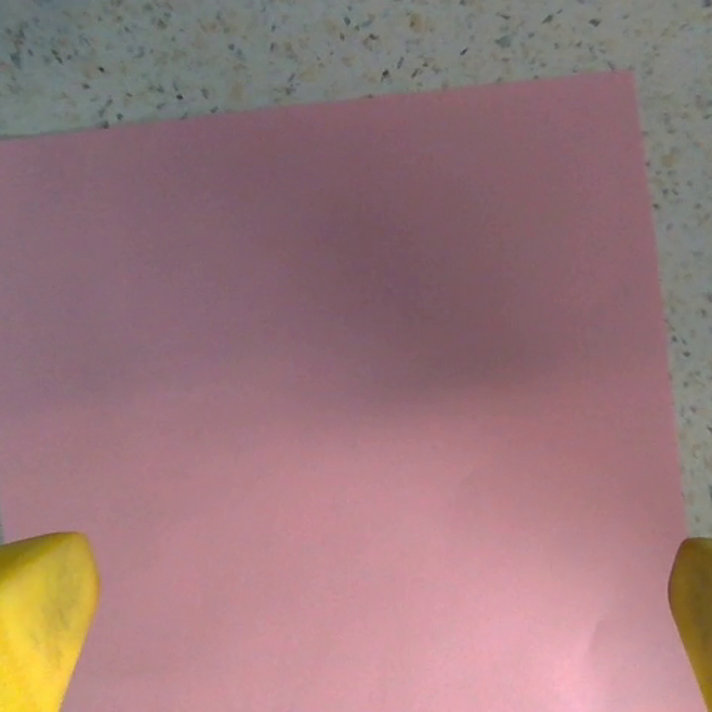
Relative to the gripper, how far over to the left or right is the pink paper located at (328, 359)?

Estimate: 0.015 metres left.

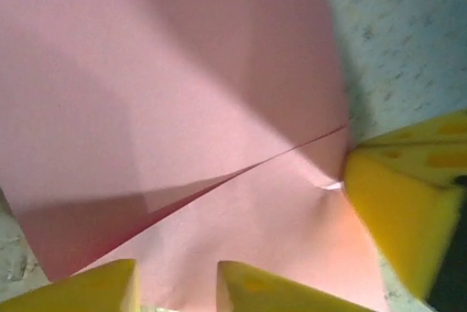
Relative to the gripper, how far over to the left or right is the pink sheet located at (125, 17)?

Estimate: 0.013 metres left.

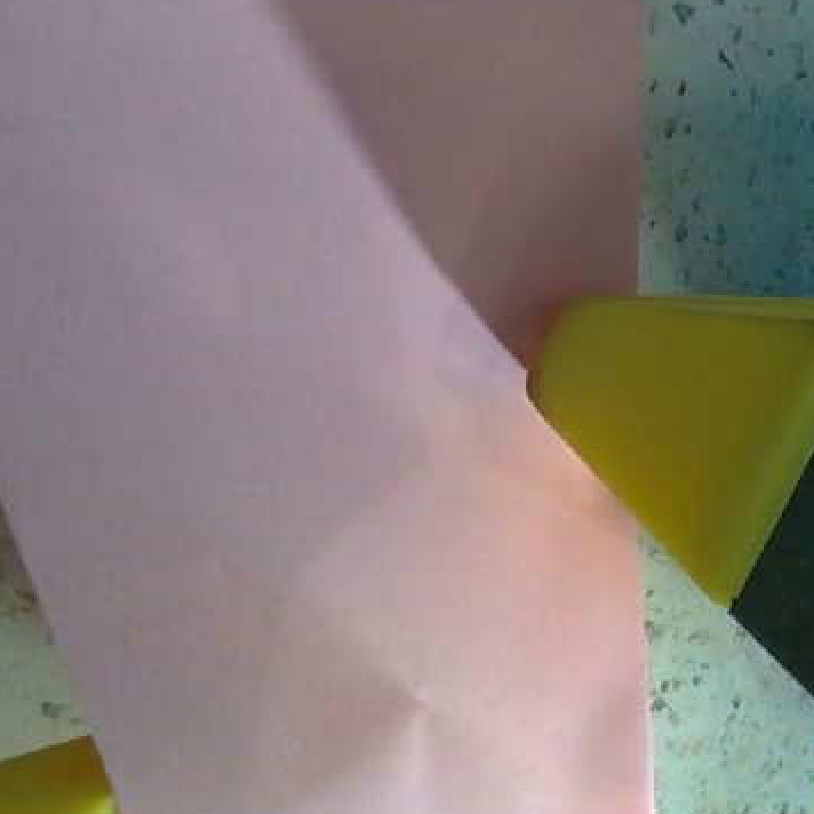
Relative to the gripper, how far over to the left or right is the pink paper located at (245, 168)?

Estimate: 0.032 metres left.

